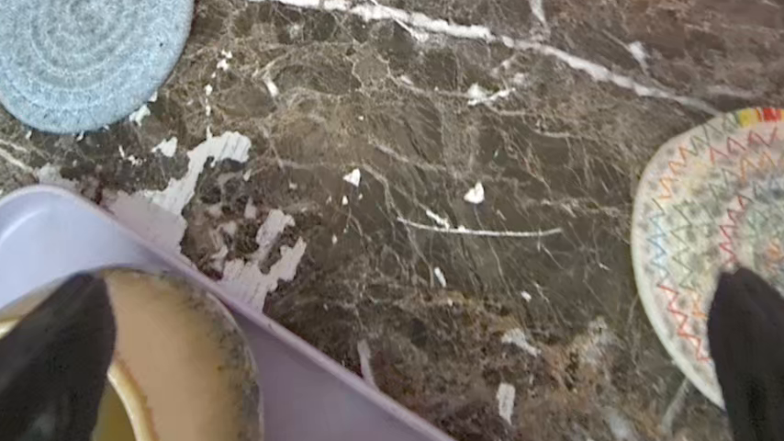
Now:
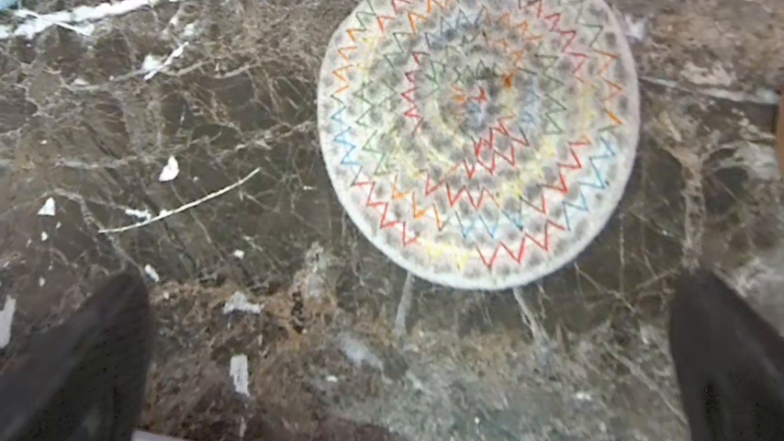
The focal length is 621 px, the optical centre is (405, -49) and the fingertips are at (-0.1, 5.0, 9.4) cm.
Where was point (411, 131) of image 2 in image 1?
[722, 263]
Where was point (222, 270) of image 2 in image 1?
[507, 303]
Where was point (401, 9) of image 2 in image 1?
[735, 151]
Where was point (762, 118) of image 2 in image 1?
out of view
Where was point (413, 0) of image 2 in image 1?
[748, 148]
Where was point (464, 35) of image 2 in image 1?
out of view
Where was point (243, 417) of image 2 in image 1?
[501, 440]
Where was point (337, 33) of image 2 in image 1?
[668, 145]
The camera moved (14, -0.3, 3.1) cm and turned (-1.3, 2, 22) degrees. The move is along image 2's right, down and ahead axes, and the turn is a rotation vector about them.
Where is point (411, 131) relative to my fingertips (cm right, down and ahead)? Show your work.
In image 1: (722, 263)
Lens distortion: small
With the camera's turn undone = (722, 263) rotated by (1.3, -2, -22) degrees = (781, 107)
Disparity in x = 781 - 411 = 370 px
Pixels from centre = 781 - 405 = 376 px
Depth = (focal length * move right - pixels from centre * move ahead) / disparity = (621 * 14 - 376 * 3.1) / 370 = (8694 - 1165.6) / 370 = 7528.4 / 370 = 20.3 cm
Right of the camera: about 0.2 cm
Down from the camera: about 5.5 cm
Offset = (right, down, depth) - fingertips = (0.2, 5.5, 20.3) - (-0.1, 5.0, 9.4) = (0.3, 0.5, 10.9) cm
Is that point where the fingertips would close? no
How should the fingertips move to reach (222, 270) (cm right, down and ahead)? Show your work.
In image 1: (507, 303)
Lens distortion: small
With the camera's turn undone = (507, 303) rotated by (1.3, -2, -22) degrees = (603, 224)
Disparity in x = 603 - 222 = 381 px
Pixels from centre = 603 - 405 = 198 px
Depth = (focal length * move right - pixels from centre * move ahead) / disparity = (621 * 14 - 198 * 3.1) / 381 = (8694 - 613.8) / 381 = 8080.2 / 381 = 21.2 cm
Right of the camera: about -6.2 cm
Down from the camera: about 10.2 cm
Offset = (right, down, depth) - fingertips = (-6.2, 10.2, 21.2) - (-0.1, 5.0, 9.4) = (-6.1, 5.2, 11.8) cm
Is that point where the fingertips would close? no
